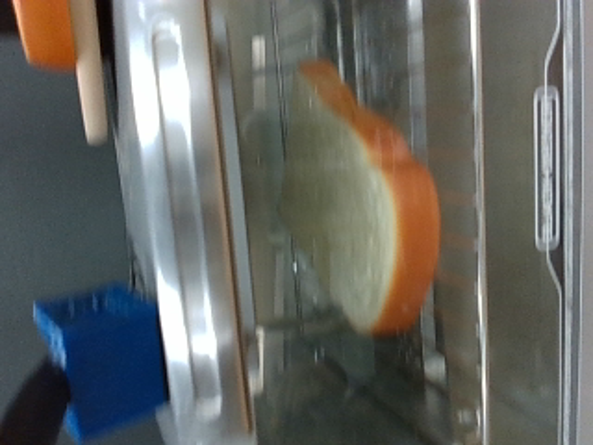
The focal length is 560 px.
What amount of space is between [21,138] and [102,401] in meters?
0.33

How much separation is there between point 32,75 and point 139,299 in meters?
0.31

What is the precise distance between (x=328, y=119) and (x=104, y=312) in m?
0.13

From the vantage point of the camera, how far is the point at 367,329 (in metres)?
0.27

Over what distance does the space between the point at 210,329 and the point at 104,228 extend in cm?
42.3

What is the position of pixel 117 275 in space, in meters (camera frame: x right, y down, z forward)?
(-0.187, 0.053, 0.564)

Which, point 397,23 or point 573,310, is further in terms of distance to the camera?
point 397,23

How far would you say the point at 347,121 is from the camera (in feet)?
0.86

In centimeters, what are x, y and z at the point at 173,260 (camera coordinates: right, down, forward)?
(-3.4, 1.0, 14.6)

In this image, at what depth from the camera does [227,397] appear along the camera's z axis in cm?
15.7

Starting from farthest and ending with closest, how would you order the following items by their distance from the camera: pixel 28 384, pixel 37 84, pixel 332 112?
pixel 37 84 > pixel 332 112 > pixel 28 384

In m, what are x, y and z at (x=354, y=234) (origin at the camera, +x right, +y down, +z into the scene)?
(0.023, 0.006, 0.265)

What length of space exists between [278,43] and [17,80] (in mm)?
234

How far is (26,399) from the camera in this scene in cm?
19.4

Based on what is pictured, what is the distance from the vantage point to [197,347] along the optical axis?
152 mm

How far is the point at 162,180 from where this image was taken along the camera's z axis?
0.472 ft

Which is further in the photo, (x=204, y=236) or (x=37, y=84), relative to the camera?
(x=37, y=84)

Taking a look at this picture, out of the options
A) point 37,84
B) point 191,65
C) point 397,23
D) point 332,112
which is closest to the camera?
point 191,65

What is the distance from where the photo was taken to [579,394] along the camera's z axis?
0.810 ft

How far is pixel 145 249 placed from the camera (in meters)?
0.26

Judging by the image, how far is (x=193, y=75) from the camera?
0.469ft

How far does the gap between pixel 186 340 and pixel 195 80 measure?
0.07 m

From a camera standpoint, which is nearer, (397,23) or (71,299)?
(71,299)
